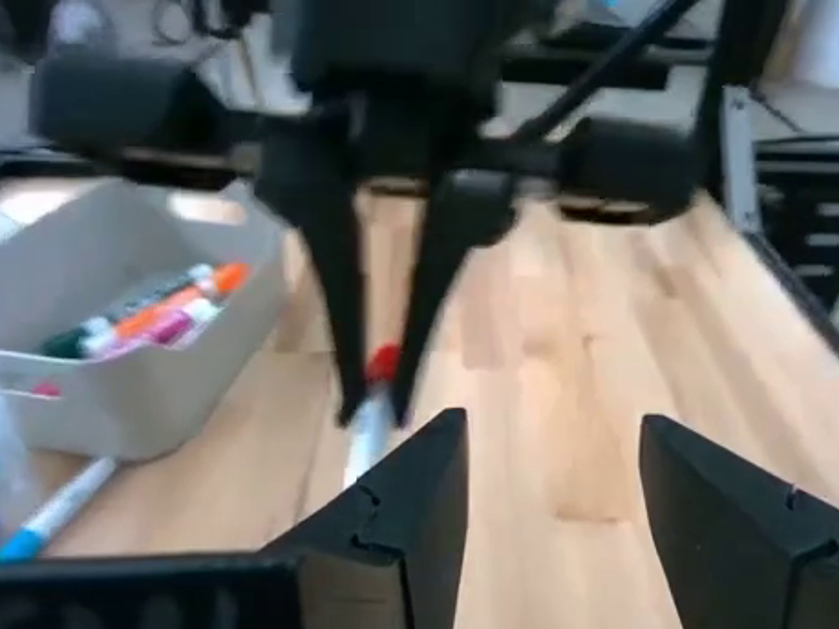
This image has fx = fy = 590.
1. fingers -> the white marker seen at x=57, y=512: lateral, vertical, depth? [meters]
Left 0.237 m, down 0.130 m, forward 0.149 m
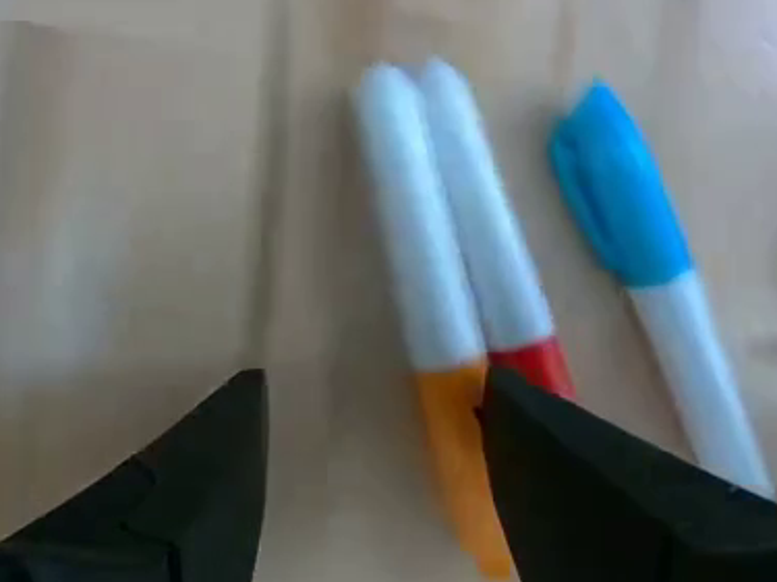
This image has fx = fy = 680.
2. fingers -> the marker seen at x=432, y=286: lateral, vertical, depth? [meters]
Right 0.008 m, up 0.017 m, forward 0.011 m
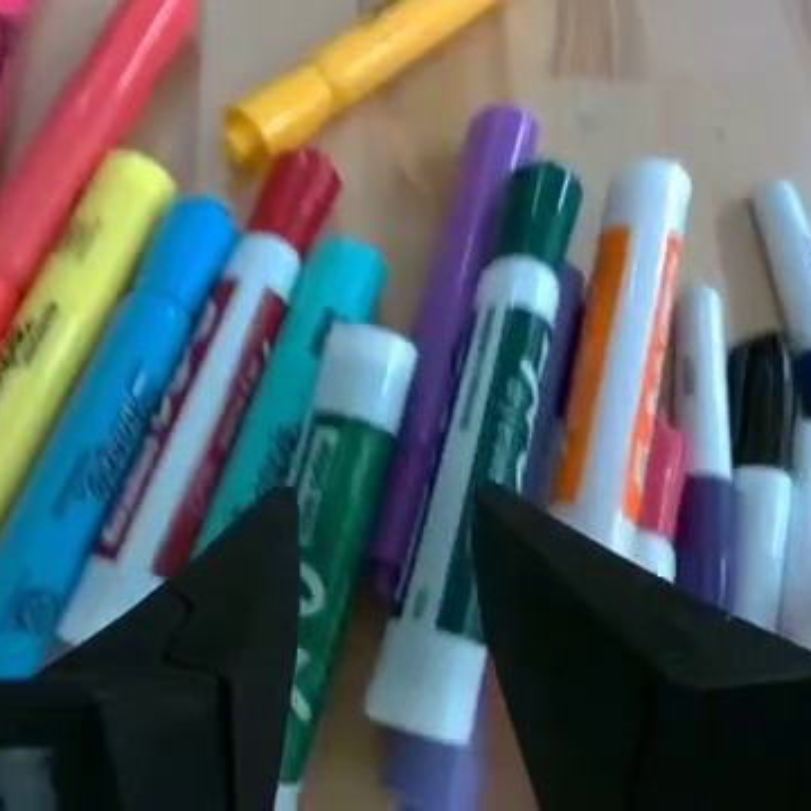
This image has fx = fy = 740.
3. fingers -> the purple marker seen at x=501, y=138: lateral, vertical, depth? [meters]
Right 0.031 m, up 0.053 m, forward 0.097 m
